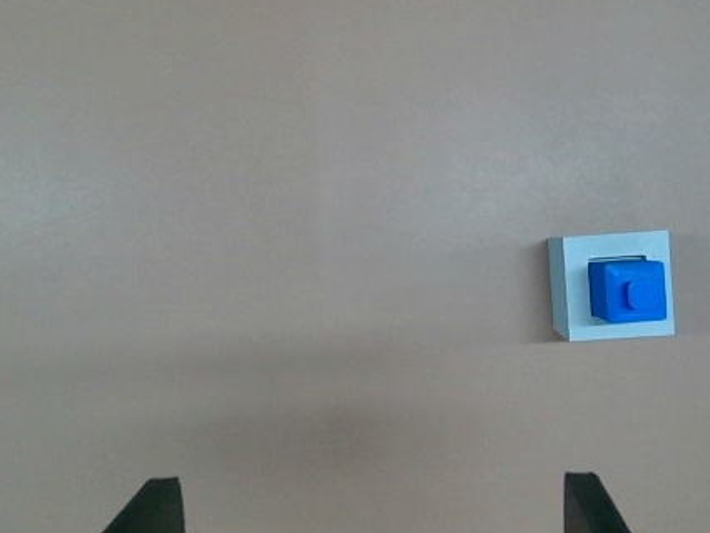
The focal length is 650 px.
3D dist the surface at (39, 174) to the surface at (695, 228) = 65.7 cm
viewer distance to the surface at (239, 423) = 66.2 cm
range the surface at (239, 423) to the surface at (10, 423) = 23.7 cm
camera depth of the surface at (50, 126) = 67.6 cm
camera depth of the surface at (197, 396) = 66.7 cm
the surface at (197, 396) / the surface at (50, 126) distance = 31.1 cm
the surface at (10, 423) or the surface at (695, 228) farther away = the surface at (10, 423)
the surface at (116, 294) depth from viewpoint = 67.4 cm
